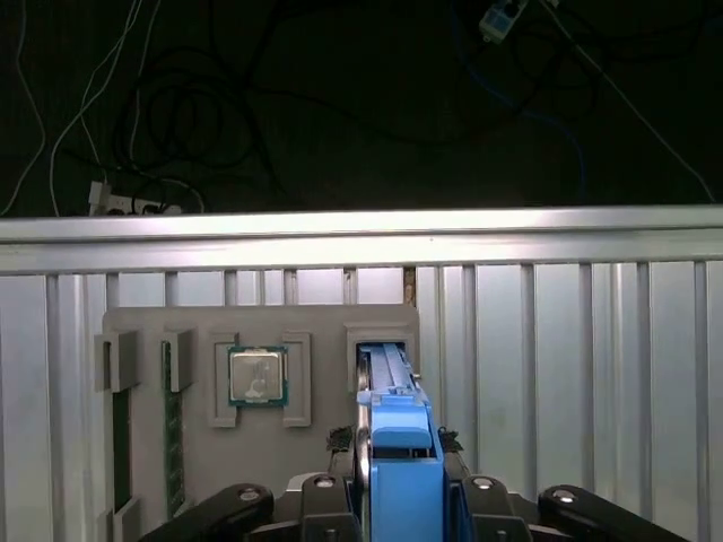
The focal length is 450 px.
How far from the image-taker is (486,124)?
1.11m

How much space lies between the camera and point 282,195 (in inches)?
43.73

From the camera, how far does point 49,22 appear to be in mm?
1116

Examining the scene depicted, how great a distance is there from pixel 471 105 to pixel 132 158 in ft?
2.82

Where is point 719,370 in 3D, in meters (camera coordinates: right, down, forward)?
(0.243, 0.064, 0.301)

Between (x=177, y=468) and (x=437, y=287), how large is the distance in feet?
0.67

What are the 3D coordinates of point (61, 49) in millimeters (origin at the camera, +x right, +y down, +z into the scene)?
(-757, -574, 1116)

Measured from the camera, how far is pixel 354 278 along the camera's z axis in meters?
0.30

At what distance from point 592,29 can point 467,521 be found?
1.34 m

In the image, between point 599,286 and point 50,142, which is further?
point 50,142

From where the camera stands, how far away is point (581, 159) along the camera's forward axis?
3.678ft

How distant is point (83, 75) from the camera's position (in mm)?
1114

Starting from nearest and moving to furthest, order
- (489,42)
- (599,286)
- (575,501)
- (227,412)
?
1. (575,501)
2. (227,412)
3. (599,286)
4. (489,42)

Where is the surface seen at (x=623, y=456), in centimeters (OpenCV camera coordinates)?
(17.8, 12.2, 30.0)

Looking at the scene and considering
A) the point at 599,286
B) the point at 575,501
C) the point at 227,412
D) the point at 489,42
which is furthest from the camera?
the point at 489,42

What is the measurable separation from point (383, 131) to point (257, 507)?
109.3 cm

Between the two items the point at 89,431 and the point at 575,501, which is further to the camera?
the point at 89,431

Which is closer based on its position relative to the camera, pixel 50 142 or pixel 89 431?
pixel 89 431

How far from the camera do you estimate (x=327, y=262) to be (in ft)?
0.97

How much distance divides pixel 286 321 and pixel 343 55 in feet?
3.26

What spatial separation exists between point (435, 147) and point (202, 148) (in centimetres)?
58.0

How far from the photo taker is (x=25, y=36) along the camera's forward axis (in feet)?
3.67

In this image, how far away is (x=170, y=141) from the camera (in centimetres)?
111.0
